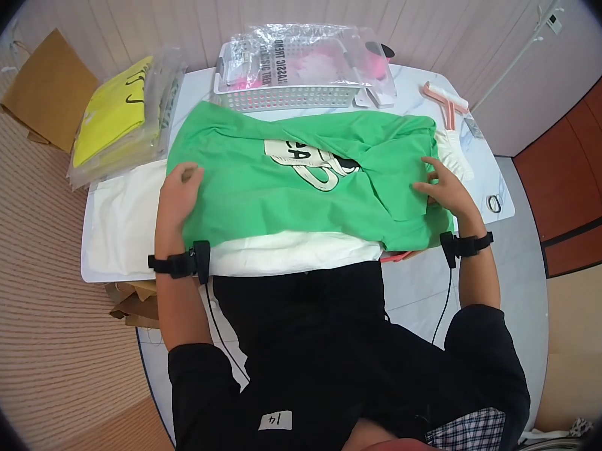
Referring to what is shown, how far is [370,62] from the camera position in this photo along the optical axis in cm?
47.9

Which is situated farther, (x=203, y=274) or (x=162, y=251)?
(x=203, y=274)

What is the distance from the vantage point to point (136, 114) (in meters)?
0.344

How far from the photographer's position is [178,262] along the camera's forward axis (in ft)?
0.991

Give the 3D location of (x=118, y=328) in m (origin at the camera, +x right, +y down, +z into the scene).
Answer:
(-0.882, 0.498, 0.782)

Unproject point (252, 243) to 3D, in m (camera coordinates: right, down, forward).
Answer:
(-0.084, 0.030, 0.396)

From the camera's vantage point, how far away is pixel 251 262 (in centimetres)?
37.6

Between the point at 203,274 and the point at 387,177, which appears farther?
the point at 387,177

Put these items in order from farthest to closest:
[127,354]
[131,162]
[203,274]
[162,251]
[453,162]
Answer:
1. [127,354]
2. [453,162]
3. [131,162]
4. [203,274]
5. [162,251]

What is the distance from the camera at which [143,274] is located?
35.7cm

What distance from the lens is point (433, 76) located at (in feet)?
2.052

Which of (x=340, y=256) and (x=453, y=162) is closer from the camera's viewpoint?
(x=340, y=256)

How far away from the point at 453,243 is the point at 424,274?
2.913 feet

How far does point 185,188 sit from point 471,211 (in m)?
0.485

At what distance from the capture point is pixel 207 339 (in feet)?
1.055

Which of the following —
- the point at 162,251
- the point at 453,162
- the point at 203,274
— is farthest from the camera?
the point at 453,162

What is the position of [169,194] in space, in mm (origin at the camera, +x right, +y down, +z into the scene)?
(-201, -47, 314)

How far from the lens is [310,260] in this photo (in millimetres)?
389

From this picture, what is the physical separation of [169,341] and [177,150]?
1.232 ft

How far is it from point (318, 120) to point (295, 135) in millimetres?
79

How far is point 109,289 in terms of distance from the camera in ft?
2.451

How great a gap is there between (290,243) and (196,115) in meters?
0.374

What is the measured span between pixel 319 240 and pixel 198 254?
20.4 cm
